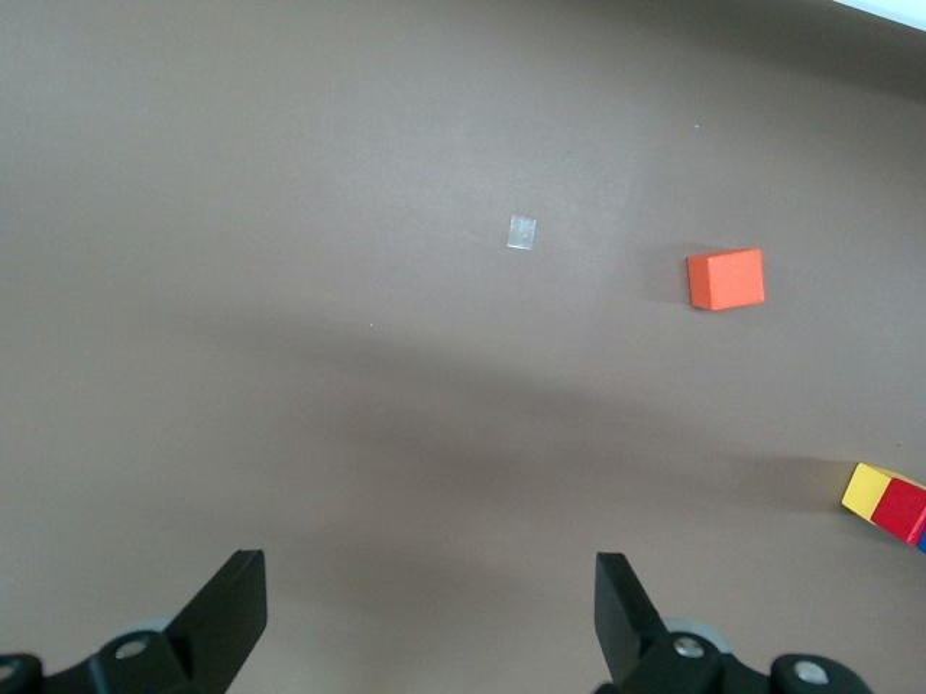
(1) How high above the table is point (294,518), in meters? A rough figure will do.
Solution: 0.00 meters
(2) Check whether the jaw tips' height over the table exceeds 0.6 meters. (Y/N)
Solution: N
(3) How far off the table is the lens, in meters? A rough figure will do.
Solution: 0.56 meters
